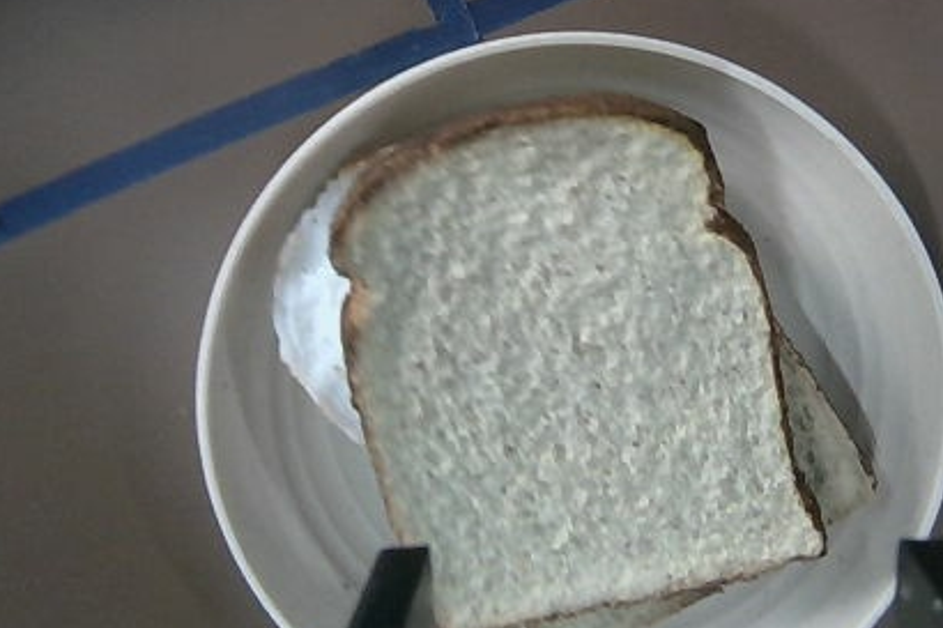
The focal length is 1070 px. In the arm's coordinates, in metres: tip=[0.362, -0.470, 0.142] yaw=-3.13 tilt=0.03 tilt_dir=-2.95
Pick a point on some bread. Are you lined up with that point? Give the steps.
Bread: pixel (560, 343)
Going straight down, the gripper lands at: (619, 404)
Gap right in the picture ≈ -0.014 m
Gap up in the picture ≈ 0.016 m
Picture right, in the arm's axes = (cos(yaw), sin(yaw)) = (cos(-3.13), sin(-3.13)) = (-1.000, -0.012)
Picture up, in the arm's axes = (-sin(yaw), cos(yaw)) = (0.012, -1.000)
Move = gap right * picture right + gap up * picture up = -0.014 * (-1.000, -0.012) + 0.016 * (0.012, -1.000) = (0.014, -0.016) m
New position = tip + move = (0.362, -0.470) + (0.014, -0.016) = (0.376, -0.486) m
Distance to move = sqrt(0.014^2 + (-0.016)^2) = 0.021 m
Lined up (within 0.02 m)? 0.021 >= 0.02, so no
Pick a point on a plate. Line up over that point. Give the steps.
Plate: pixel (849, 279)
Going straight down, the gripper lands at: (619, 404)
Gap right in the picture ≈ 0.064 m
Gap up in the picture ≈ 0.023 m
Picture right, in the arm's axes = (cos(yaw), sin(yaw)) = (cos(-3.13), sin(-3.13)) = (-1.000, -0.012)
Picture up, in the arm's axes = (-sin(yaw), cos(yaw)) = (0.012, -1.000)
Move = gap right * picture right + gap up * picture up = 0.064 * (-1.000, -0.012) + 0.023 * (0.012, -1.000) = (-0.064, -0.024) m
New position = tip + move = (0.362, -0.470) + (-0.064, -0.024) = (0.298, -0.494) m
Distance to move = sqrt((-0.064)^2 + (-0.024)^2) = 0.068 m
Lined up to begin with (within 0.02 m)? 0.068 >= 0.02, so no
